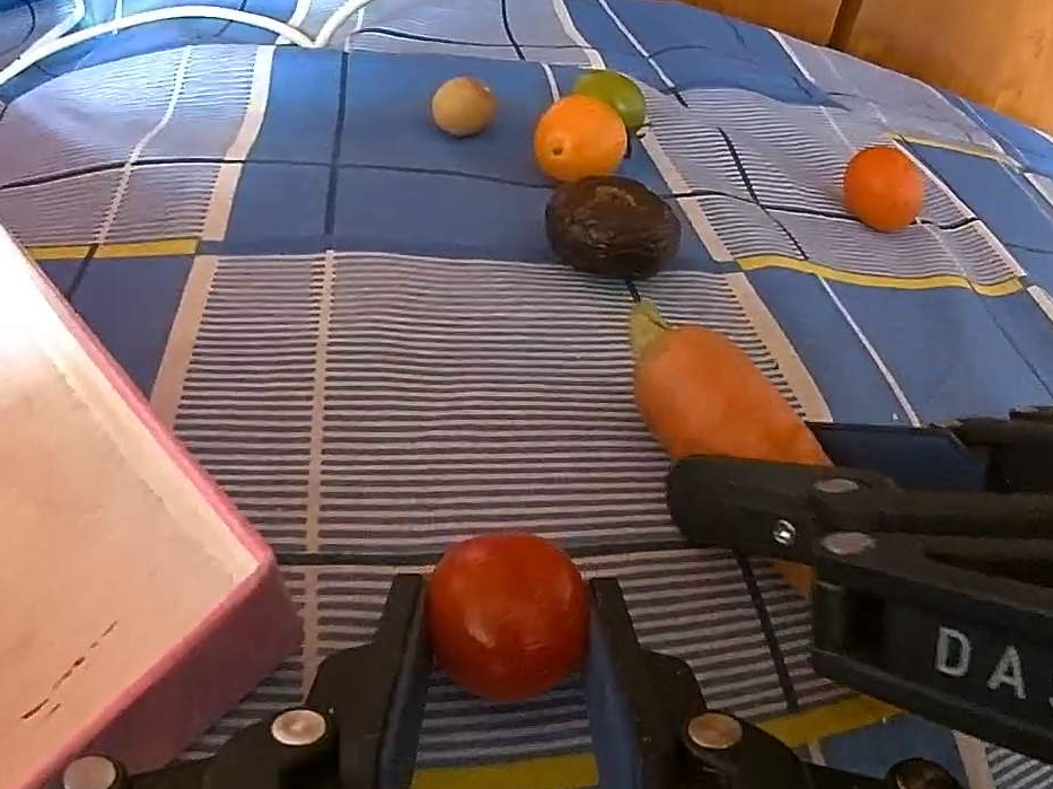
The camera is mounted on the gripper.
Is it true that the red tomato at [505, 597] is closer to the camera than the dark avocado?
A. no B. yes
-> B
Moving straight at a fixed speed, which of the green fruit at [611, 88] or the red tomato at [505, 597] would take the camera fewer seconds to touch?
A. the red tomato B. the green fruit
-> A
